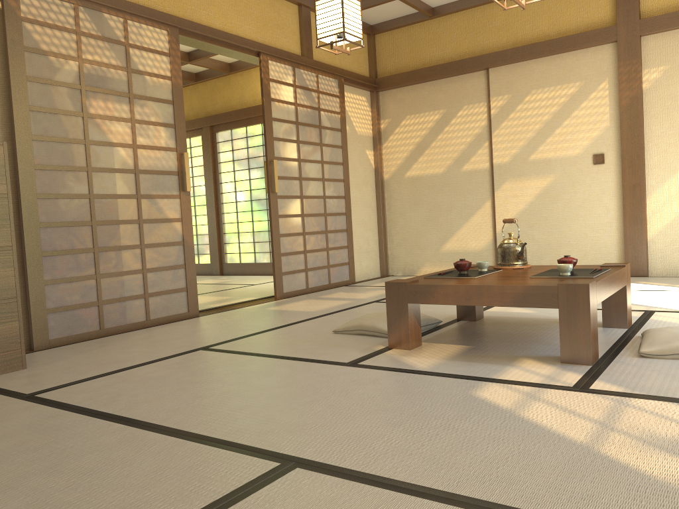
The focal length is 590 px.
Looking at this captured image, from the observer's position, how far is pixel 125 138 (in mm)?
4173

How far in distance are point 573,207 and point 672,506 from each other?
196 inches

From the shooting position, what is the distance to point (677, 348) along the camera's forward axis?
8.24 feet

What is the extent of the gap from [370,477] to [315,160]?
4703 mm

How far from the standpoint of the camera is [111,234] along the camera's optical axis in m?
4.06

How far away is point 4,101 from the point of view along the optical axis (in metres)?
3.59

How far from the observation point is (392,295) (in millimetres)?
3032

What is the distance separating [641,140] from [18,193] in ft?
16.8

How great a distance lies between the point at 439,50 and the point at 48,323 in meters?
4.94

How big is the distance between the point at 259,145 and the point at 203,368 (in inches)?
228

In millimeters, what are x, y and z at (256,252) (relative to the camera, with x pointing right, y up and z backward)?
(-1185, 33, -8440)

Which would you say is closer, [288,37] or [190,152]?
[288,37]

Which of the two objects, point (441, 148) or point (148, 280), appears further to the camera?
point (441, 148)

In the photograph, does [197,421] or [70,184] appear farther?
[70,184]

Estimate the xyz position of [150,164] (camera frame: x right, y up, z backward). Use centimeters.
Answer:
(-139, 66, -434)

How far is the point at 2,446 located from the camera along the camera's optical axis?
193cm

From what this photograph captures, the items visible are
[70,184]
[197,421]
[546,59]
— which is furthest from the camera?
[546,59]

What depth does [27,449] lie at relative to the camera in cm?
189

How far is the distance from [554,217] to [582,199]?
0.33m

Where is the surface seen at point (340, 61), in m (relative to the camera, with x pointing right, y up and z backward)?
(0.01, 2.15, -6.55)

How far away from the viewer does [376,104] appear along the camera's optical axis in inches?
277

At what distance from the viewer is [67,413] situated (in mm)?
2253

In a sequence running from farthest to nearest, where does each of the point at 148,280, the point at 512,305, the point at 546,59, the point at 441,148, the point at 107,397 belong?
the point at 441,148
the point at 546,59
the point at 148,280
the point at 512,305
the point at 107,397
